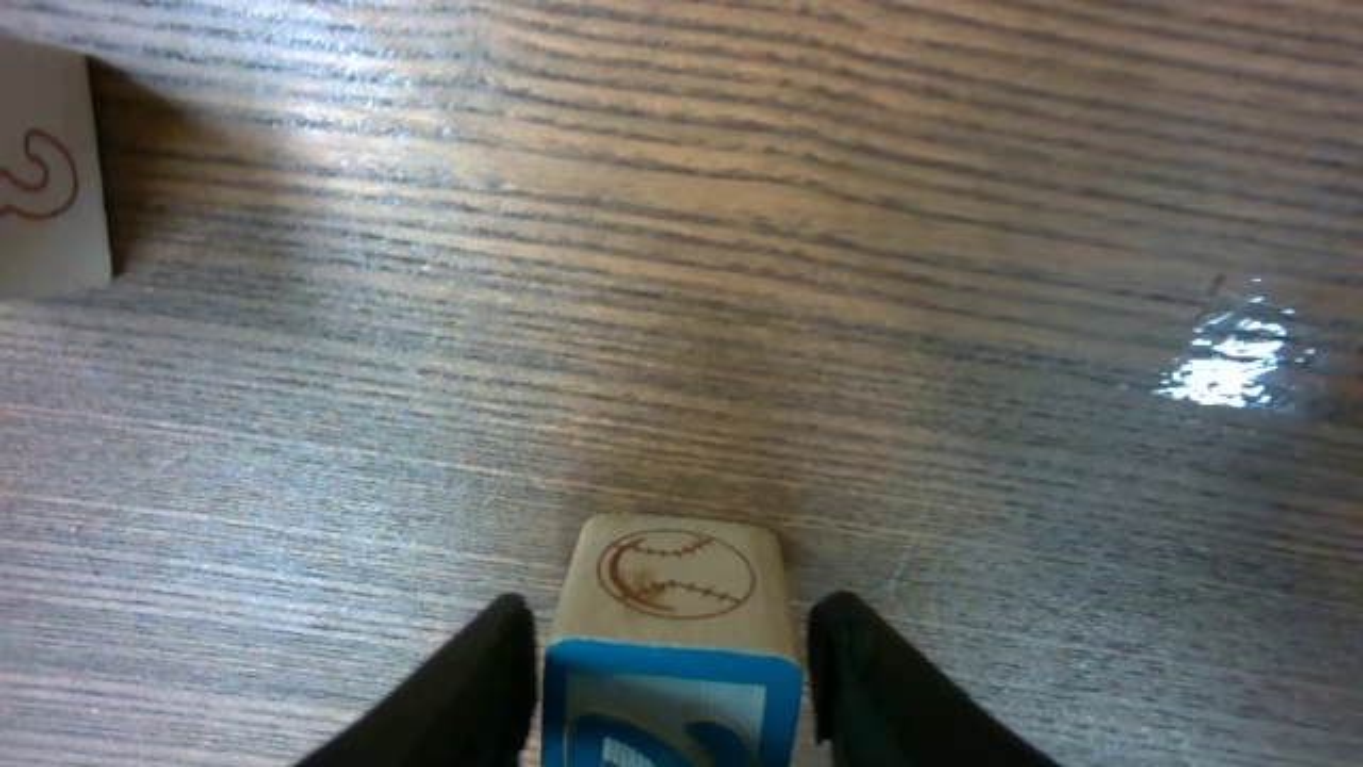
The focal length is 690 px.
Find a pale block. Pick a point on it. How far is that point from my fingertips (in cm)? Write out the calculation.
Where the fingertips would meet: pixel (676, 630), depth ≈ 9.5 cm
Pale block: pixel (674, 680), depth ≈ 7.9 cm
Ahead = object depth − fingertip depth = 7.9 − 9.5 = -1.6 cm
Right of the fingertips ≈ 0.0 cm
Down from the fingertips ≈ 0.0 cm
Total distance = √(ahead² + right² + down²) = √((-1.6)² + 0.0² + 0.0²) = 1.6 cm
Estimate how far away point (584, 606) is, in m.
0.08
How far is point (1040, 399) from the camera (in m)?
0.10
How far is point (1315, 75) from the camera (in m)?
0.09
